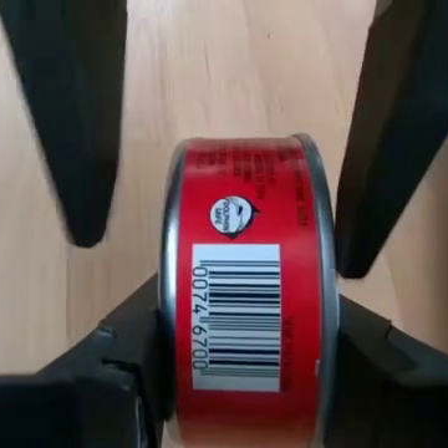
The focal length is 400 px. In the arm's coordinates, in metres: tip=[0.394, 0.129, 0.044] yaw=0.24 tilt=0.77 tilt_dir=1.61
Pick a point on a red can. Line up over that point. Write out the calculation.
Red can: pixel (248, 296)
Where the gripper would land: (236, 291)
Error right in the picture ≈ -0.008 m (measured in the arm's xy plane; from this camera angle, the point appears right of the landing spot)
Error up in the picture ≈ -0.008 m
Picture right, in the arm's axes = (cos(yaw), sin(yaw)) = (cos(0.24), sin(0.24)) = (0.971, 0.238)
Picture up, in the arm's axes = (-sin(yaw), cos(yaw)) = (-0.238, 0.971)
Move = error right × picture right + error up × picture up = -0.008 × (0.971, 0.238) + (-0.008) × (-0.238, 0.971) = (-0.006, -0.010) m
New position = tip + move = (0.394, 0.129) + (-0.006, -0.010) = (0.388, 0.119) m
Distance to move = √((-0.006)² + (-0.010)²) = 0.012 m
Lined up before the move (within 0.02 m)? 0.012 < 0.02, so yes
